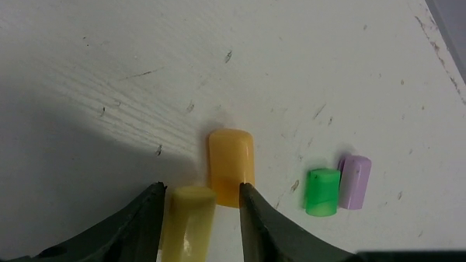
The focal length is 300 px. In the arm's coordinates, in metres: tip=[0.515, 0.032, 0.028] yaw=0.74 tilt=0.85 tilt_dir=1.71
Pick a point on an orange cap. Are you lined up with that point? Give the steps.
Orange cap: at (230, 162)
Spot straight below the gripper: (199, 183)
Error right in the picture ≈ 0.014 m
Error up in the picture ≈ 0.010 m
Picture right, in the arm's axes = (cos(yaw), sin(yaw)) = (cos(0.74), sin(0.74)) = (0.738, 0.674)
Picture up, in the arm's axes = (-sin(yaw), cos(yaw)) = (-0.674, 0.738)
Move = error right * picture right + error up * picture up = 0.014 * (0.738, 0.674) + 0.010 * (-0.674, 0.738) = (0.004, 0.017) m
New position = tip + move = (0.515, 0.032) + (0.004, 0.017) = (0.519, 0.049) m
Distance to move = sqrt(0.004^2 + 0.017^2) = 0.017 m
Lined up (within 0.02 m)? 0.017 < 0.02, so yes
